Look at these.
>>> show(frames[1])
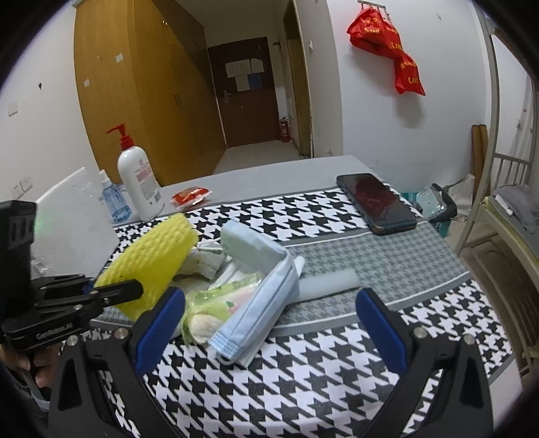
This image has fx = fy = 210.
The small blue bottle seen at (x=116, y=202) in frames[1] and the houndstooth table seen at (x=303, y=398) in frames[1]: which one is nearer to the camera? The houndstooth table.
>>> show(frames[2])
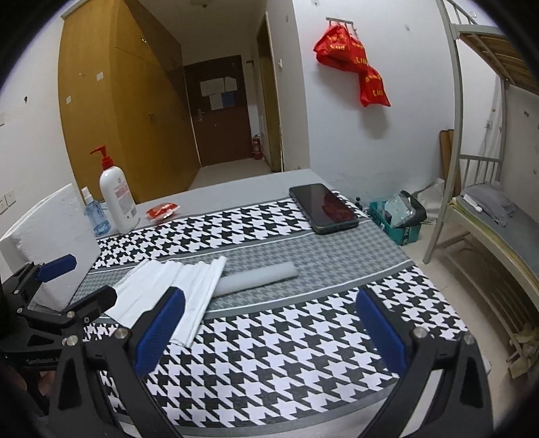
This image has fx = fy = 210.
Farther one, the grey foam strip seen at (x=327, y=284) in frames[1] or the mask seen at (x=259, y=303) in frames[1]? The grey foam strip.
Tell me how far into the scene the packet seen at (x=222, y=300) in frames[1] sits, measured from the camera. 15.6 cm.
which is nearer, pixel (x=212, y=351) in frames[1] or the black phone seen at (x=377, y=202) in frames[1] Pixel (x=212, y=351) in frames[1].
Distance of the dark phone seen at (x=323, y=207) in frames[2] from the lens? 34.3 cm.
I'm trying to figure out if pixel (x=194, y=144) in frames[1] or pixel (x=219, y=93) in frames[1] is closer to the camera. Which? Pixel (x=194, y=144) in frames[1].
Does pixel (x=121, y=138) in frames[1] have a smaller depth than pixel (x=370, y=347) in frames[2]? No.
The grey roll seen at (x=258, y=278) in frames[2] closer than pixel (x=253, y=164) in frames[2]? Yes.
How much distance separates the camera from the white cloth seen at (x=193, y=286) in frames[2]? 23.2 cm.
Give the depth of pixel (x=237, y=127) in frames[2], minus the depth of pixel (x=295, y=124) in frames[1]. 68.8 cm.
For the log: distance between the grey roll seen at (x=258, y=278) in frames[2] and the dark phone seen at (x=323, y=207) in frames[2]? 17.9 cm.
